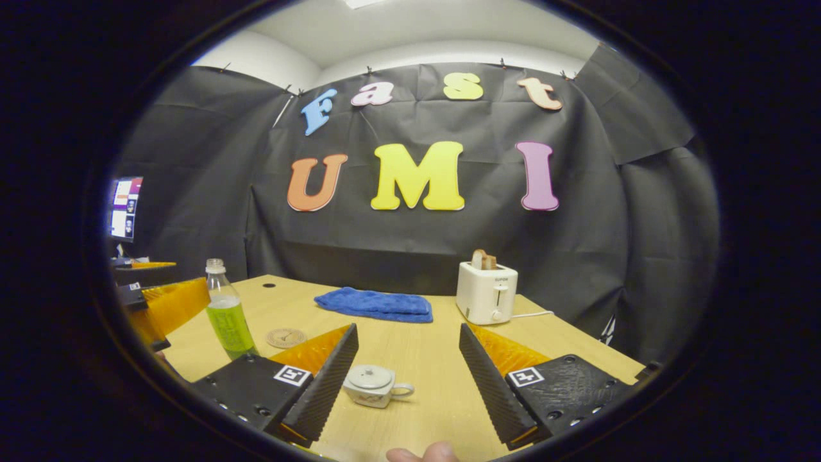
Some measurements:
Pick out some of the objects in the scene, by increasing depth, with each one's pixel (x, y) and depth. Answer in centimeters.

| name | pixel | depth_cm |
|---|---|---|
| round wooden coaster | [283, 337] | 32.7 |
| white toaster | [483, 296] | 47.5 |
| blue towel | [346, 300] | 59.6 |
| colourful wall letter | [539, 196] | 61.4 |
| colourful wall letter | [438, 167] | 73.0 |
| colourful wall letter | [377, 93] | 81.5 |
| colourful wall letter | [297, 197] | 82.2 |
| colourful wall letter | [314, 111] | 87.2 |

